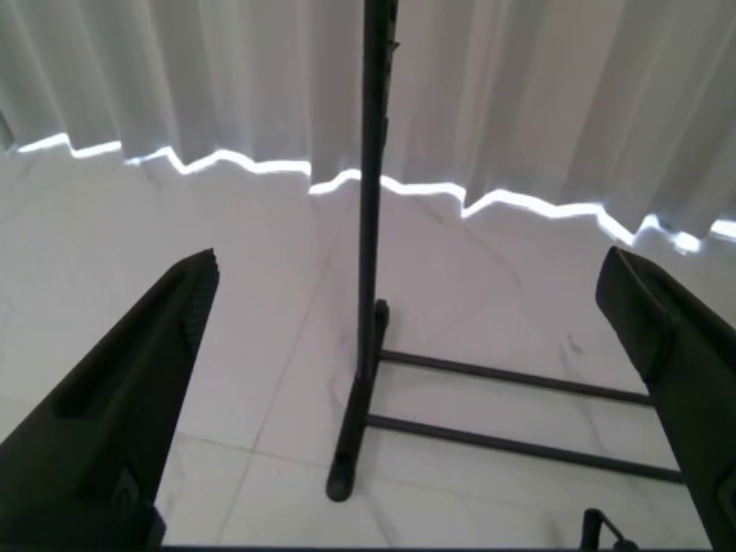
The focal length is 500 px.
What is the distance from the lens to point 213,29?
4.009 feet

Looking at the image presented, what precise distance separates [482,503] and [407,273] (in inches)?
20.87

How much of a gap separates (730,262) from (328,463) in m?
1.099

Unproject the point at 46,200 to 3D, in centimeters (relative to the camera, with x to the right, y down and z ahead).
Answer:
(-84.3, -20.0, 128.7)

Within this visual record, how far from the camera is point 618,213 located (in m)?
1.277

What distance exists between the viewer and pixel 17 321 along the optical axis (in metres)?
0.994

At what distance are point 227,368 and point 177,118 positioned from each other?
773mm

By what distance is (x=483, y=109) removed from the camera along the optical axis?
1.172 metres

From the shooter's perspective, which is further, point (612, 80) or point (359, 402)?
point (612, 80)

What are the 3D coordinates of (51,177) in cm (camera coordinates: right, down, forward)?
(-87.9, -27.5, 136.1)

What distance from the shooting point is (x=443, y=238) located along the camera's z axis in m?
1.241

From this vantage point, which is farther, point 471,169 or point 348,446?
point 471,169

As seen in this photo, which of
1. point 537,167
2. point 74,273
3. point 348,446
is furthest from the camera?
point 537,167

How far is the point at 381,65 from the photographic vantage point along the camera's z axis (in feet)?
1.505

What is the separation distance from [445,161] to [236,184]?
57.9cm

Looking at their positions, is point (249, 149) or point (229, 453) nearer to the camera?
point (229, 453)

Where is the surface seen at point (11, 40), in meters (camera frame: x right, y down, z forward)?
(-0.933, -0.617, 1.283)

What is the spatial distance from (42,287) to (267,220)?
524 mm

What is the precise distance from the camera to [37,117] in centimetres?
140.7

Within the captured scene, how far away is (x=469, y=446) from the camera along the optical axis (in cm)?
82.9

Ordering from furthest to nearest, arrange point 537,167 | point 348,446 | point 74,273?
point 537,167
point 74,273
point 348,446

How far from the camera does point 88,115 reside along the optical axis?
1383 mm

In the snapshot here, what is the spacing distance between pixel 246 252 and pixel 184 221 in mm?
204
